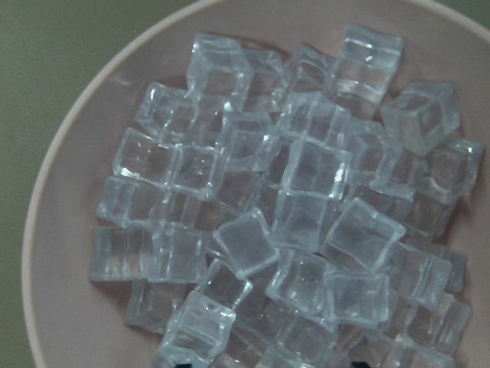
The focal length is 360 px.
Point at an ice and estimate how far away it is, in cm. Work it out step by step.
Position in the image: (366, 63)
Endpoints: (336, 60), (390, 81)
Apparent span = √((390 − 336)² + (81 − 60)²) = 58 px
True span ≈ 2.4 cm
Depth = focal length × true span ÷ apparent span = 360 × 2.4 ÷ 58 = 14.9 cm
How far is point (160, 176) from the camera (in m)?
0.156
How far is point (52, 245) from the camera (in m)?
0.133
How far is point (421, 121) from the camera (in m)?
0.150
